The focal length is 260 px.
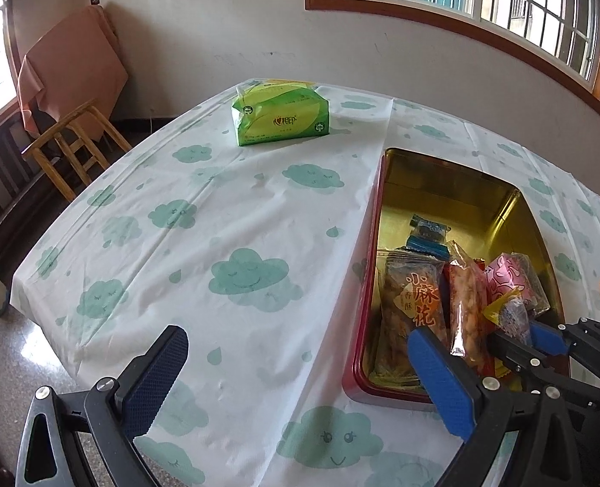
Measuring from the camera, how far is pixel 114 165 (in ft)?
1.155

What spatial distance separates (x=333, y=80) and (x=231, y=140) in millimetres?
997

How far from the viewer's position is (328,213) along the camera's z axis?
0.858 ft

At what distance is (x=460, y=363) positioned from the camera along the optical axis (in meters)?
0.072

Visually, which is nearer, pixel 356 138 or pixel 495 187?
pixel 495 187

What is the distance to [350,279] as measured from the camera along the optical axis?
0.695 ft

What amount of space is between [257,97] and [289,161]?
118 mm

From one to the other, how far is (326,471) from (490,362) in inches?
5.17

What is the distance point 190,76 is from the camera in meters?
1.328

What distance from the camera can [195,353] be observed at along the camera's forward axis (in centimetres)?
17.1

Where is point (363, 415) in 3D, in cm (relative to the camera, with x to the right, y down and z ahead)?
(4.2, 11.3, 14.3)

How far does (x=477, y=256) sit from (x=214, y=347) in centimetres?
25.8

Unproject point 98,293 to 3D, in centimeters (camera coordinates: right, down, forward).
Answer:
(-19.8, 4.8, 20.0)

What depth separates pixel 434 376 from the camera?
7.8cm

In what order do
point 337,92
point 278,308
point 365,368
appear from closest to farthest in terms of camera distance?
point 365,368
point 278,308
point 337,92

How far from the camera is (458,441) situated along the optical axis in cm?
12.1

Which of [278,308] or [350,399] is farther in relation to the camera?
[278,308]

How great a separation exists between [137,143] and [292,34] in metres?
1.453

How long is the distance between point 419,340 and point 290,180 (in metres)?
0.238

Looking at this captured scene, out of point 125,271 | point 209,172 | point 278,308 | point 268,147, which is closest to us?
point 278,308

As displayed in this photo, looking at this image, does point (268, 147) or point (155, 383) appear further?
point (268, 147)

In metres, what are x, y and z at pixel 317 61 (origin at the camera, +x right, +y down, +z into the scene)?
(0.084, -0.880, 1.046)

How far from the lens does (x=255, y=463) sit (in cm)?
12.1
